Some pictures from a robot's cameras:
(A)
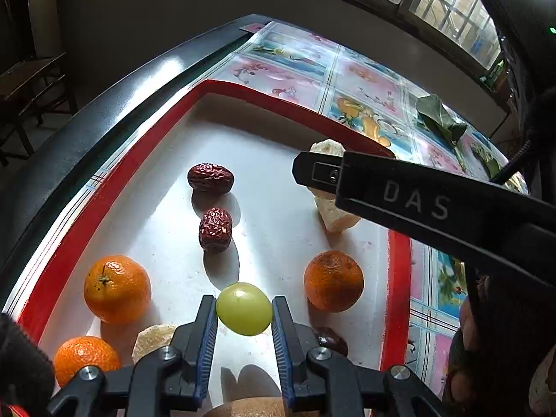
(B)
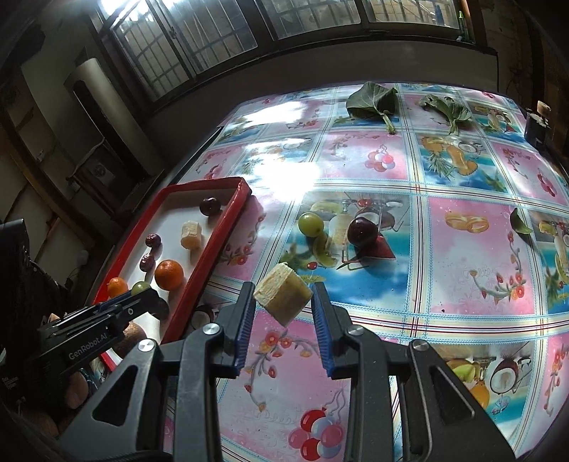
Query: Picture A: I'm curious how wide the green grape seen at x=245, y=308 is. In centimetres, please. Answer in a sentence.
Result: To grasp the green grape seen at x=245, y=308, the gripper must open about 2.6cm.
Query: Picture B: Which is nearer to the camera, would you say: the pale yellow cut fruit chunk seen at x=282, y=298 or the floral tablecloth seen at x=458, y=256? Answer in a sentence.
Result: Measured from the camera, the closer of the pale yellow cut fruit chunk seen at x=282, y=298 and the floral tablecloth seen at x=458, y=256 is the pale yellow cut fruit chunk.
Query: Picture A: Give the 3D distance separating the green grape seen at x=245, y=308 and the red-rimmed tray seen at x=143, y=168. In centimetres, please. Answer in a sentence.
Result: The actual distance between the green grape seen at x=245, y=308 and the red-rimmed tray seen at x=143, y=168 is close to 12.9cm.
